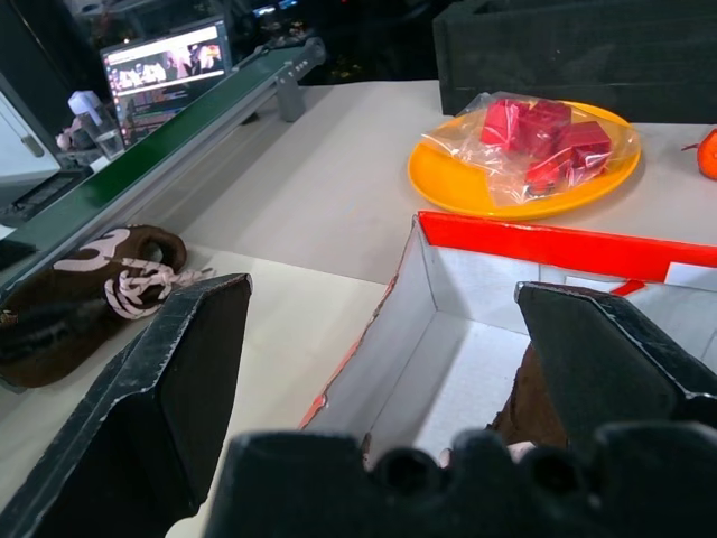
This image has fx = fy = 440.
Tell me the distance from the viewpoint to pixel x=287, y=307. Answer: Around 0.331 metres
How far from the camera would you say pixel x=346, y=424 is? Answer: Around 0.208 metres
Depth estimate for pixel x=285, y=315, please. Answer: Around 0.325 metres
